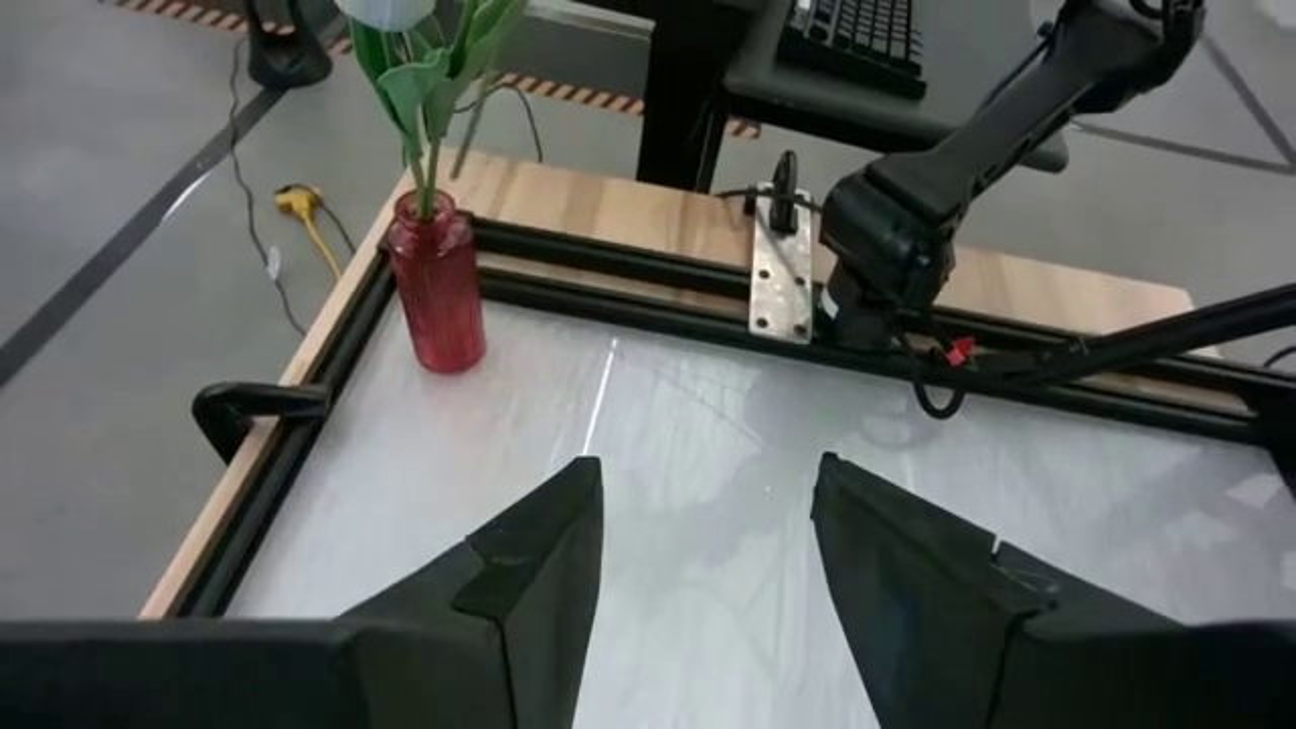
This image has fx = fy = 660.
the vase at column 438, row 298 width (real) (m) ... 0.050
